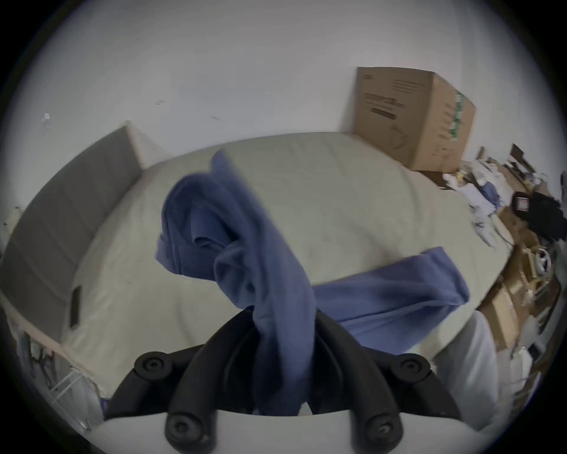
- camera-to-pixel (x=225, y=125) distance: 870 mm
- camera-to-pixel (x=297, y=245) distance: 353 mm
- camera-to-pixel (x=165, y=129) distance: 769 mm
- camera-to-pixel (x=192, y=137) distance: 862 mm
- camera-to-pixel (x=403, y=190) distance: 493 mm
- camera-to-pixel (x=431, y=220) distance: 388 mm
